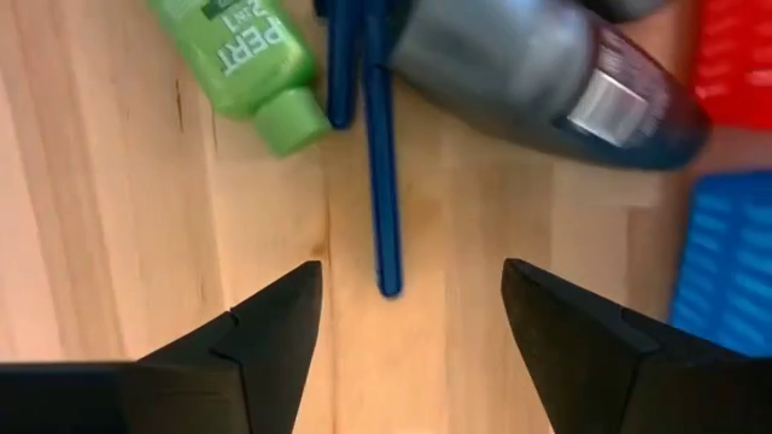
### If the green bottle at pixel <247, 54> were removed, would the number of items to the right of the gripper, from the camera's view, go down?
no

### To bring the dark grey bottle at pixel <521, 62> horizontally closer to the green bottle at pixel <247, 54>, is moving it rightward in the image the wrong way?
yes

